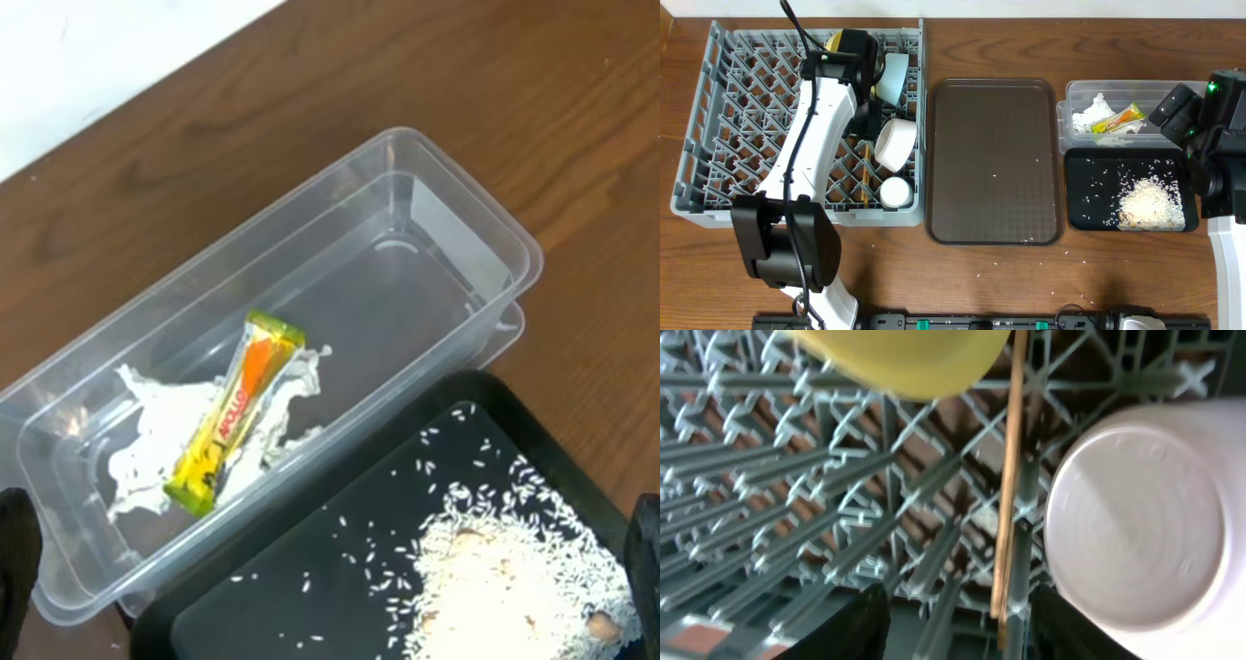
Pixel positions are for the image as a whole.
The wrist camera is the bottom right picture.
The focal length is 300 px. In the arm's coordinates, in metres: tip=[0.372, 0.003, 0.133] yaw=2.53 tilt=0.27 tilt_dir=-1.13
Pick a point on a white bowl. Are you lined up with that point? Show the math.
White bowl: at (1136, 513)
Going straight down, the gripper lands at: (996, 487)
Offset right in the image ≈ 0.064 m
Offset up in the image ≈ 0.018 m (measured parallel to the ground, though from here the point appears below the landing spot)
Image right, in the arm's axes = (cos(yaw), sin(yaw)) = (cos(2.53), sin(2.53)) = (-0.819, 0.574)
Image up, in the arm's axes = (-sin(yaw), cos(yaw)) = (-0.574, -0.819)
Move = offset right × image right + offset up × image up = 0.064 × (-0.819, 0.574) + 0.018 × (-0.574, -0.819) = (-0.063, 0.022) m
New position = tip + move = (0.372, 0.003) + (-0.063, 0.022) = (0.309, 0.025) m
Length of the move = √((-0.063)² + 0.022²) = 0.067 m
Lined up (within 0.02 m)? 0.067 ≥ 0.02, so no
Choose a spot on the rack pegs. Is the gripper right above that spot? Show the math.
Rack pegs: at (798, 487)
Going straight down, the gripper lands at: (996, 487)
Offset right in the image ≈ -0.162 m
Offset up in the image ≈ -0.010 m
Image right, in the arm's axes = (cos(yaw), sin(yaw)) = (cos(2.53), sin(2.53)) = (-0.819, 0.574)
Image up, in the arm's axes = (-sin(yaw), cos(yaw)) = (-0.574, -0.819)
Move = offset right × image right + offset up × image up = -0.162 × (-0.819, 0.574) + (-0.010) × (-0.574, -0.819) = (0.138, -0.085) m
New position = tip + move = (0.372, 0.003) + (0.138, -0.085) = (0.510, -0.082) m
Length of the move = √(0.138² + (-0.085)²) = 0.162 m
Lined up (within 0.02 m)? 0.162 ≥ 0.02, so no
